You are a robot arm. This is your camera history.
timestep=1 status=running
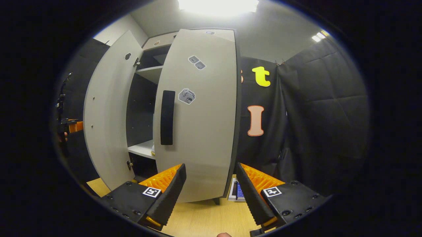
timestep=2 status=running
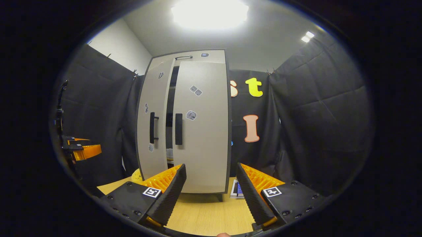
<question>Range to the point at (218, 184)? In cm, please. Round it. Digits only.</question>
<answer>44</answer>
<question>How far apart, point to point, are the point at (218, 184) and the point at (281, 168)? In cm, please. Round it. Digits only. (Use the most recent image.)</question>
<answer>85</answer>
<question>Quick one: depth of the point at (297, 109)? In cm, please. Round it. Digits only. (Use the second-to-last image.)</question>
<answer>69</answer>
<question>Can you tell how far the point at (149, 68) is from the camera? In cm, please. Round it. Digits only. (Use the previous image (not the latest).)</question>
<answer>40</answer>
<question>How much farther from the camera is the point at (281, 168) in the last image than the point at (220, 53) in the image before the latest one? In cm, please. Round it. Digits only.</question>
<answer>52</answer>
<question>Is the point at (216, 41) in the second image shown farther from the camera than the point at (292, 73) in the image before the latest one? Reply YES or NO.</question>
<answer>YES</answer>
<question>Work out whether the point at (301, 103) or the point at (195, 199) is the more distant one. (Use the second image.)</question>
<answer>point at (301, 103)</answer>
